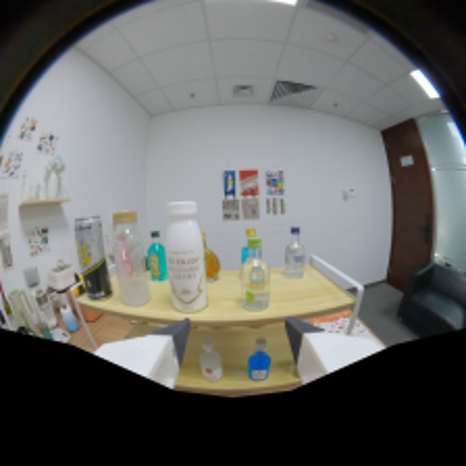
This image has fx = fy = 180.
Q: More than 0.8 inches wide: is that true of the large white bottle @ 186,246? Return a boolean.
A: true
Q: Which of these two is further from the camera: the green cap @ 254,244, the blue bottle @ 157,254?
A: The farther one is the blue bottle.
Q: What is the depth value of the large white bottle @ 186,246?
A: 21.8 centimetres.
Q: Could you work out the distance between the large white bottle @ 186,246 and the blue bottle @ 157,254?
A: Somewhere around 15.1 centimetres.
